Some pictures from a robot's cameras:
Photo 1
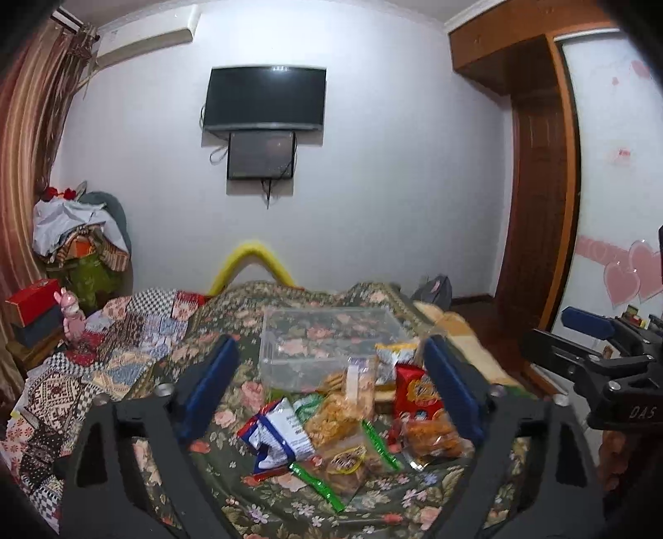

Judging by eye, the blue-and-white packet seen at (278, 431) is 10 inches from the camera.
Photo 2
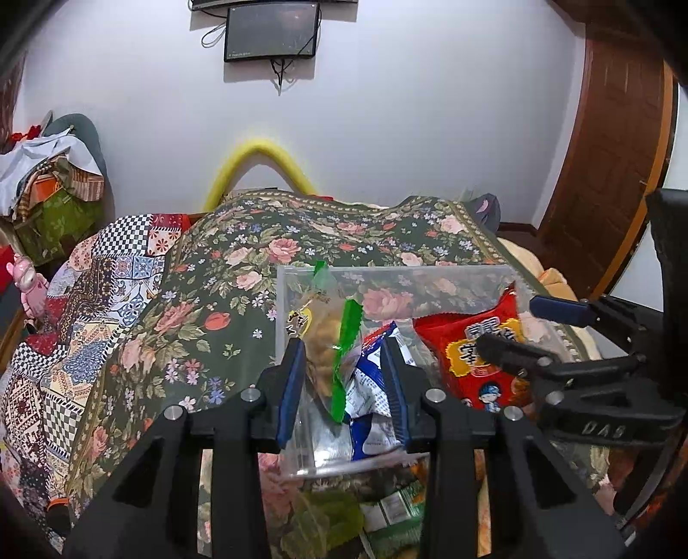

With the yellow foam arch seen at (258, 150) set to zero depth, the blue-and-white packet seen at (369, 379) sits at -36 inches.
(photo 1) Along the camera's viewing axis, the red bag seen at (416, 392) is 11 inches out.
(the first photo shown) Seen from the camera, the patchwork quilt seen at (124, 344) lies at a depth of 25 inches.
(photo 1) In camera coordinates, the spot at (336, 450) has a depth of 9 inches.
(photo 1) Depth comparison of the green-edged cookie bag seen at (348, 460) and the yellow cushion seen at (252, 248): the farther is the yellow cushion.
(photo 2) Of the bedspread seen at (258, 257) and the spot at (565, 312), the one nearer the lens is the spot at (565, 312).
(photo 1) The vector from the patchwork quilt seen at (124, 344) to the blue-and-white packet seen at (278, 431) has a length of 30 inches.
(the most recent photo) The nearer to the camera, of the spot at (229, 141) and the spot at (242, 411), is the spot at (242, 411).
